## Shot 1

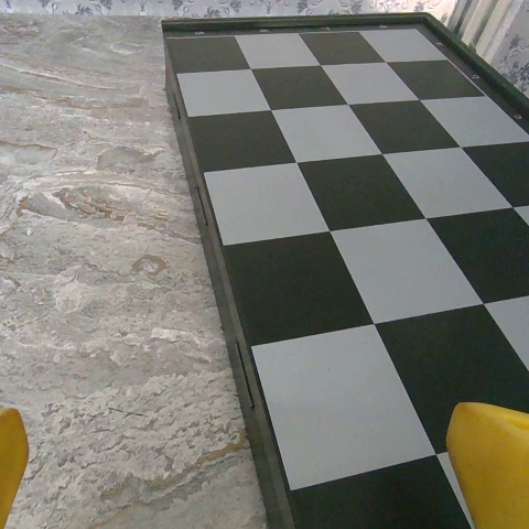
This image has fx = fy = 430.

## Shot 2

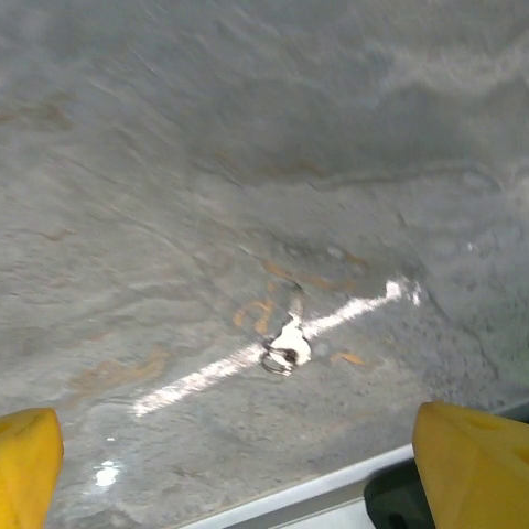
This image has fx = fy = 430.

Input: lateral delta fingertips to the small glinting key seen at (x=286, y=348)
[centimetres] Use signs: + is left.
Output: -2.1
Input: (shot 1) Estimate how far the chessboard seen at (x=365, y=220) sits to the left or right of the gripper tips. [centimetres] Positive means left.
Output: -4.9
